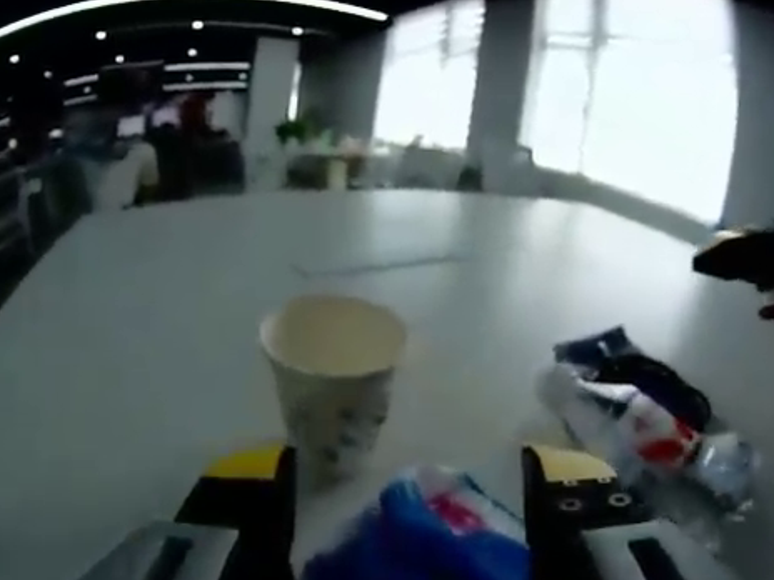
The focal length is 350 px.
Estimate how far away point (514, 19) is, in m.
2.326
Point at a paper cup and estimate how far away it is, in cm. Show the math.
Pixel: (334, 347)
Edges: (321, 296), (368, 454)
Apparent span = √((368 - 321)² + (454 - 296)²) = 165 px
True span ≈ 9.0 cm
Depth = focal length × true span / apparent span = 350 × 9.0 / 165 = 19.1 cm
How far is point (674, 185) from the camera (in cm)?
170.3
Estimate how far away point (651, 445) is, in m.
0.149
